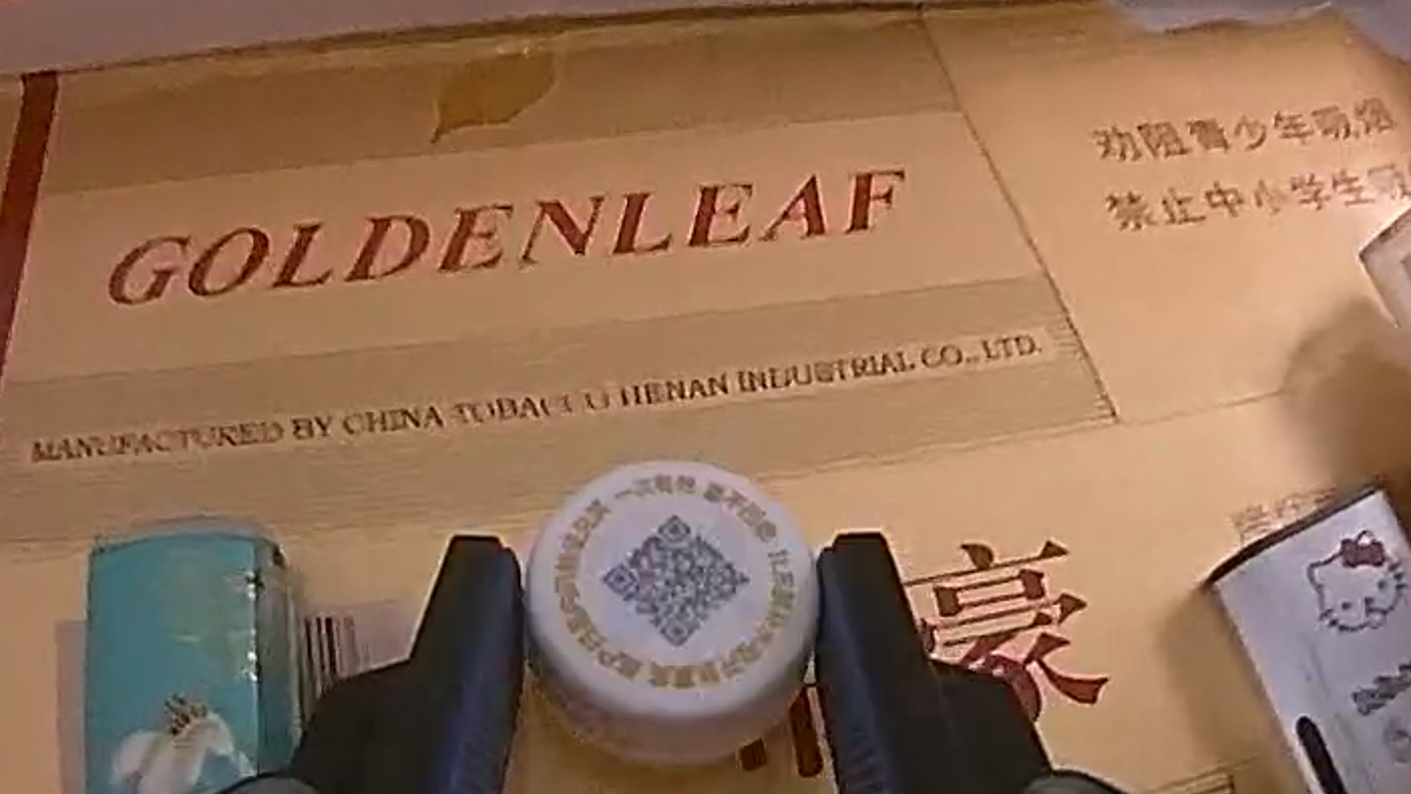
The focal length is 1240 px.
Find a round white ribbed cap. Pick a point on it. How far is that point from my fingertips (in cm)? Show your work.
Where the fingertips would meet: at (670, 575), depth: about 13.1 cm
Round white ribbed cap: at (670, 593), depth: about 11.9 cm
Ahead = object depth - fingertip depth = 11.9 - 13.1 = -1.2 cm
Right of the fingertips: about 0.0 cm
Down from the fingertips: about -0.1 cm
Distance = sqrt(ahead^2 + right^2 + down^2) = sqrt((-1.2)^2 + 0.0^2 + (-0.1)^2) = 1.2 cm
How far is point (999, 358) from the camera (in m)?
0.162
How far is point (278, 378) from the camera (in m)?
0.153
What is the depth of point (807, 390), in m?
0.157
